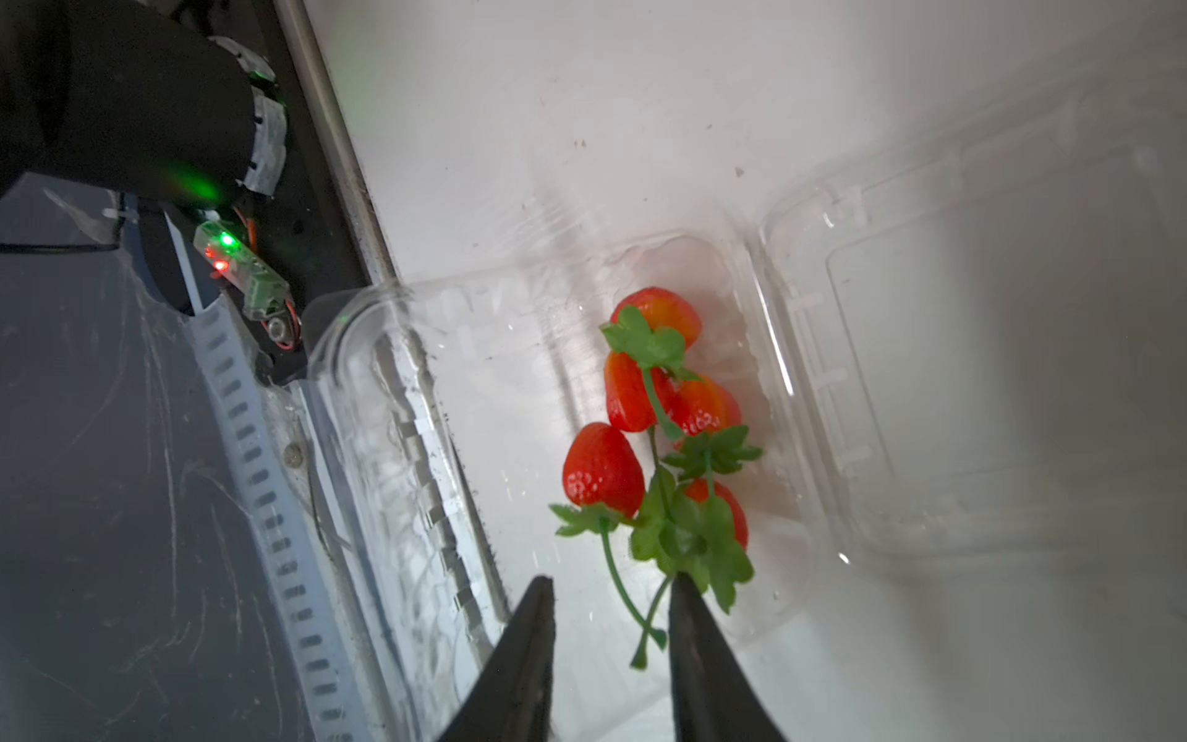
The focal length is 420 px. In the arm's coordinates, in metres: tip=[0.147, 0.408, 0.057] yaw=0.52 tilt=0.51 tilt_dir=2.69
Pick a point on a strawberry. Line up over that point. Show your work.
Strawberry: at (602, 473)
Spot straight below the gripper: (622, 553)
Offset right in the image ≈ -0.004 m
Offset up in the image ≈ 0.024 m
Image right, in the arm's axes = (cos(yaw), sin(yaw)) = (cos(0.52), sin(0.52)) = (0.868, 0.497)
Image up, in the arm's axes = (-sin(yaw), cos(yaw)) = (-0.497, 0.868)
Move = offset right × image right + offset up × image up = -0.004 × (0.868, 0.497) + 0.024 × (-0.497, 0.868) = (-0.015, 0.019) m
Goal = tip + move = (0.147, 0.408) + (-0.015, 0.019) = (0.132, 0.427) m
Length of the move = √((-0.015)² + 0.019²) = 0.024 m
Lined up before the move (within 0.02 m)? 0.024 ≥ 0.02, so no
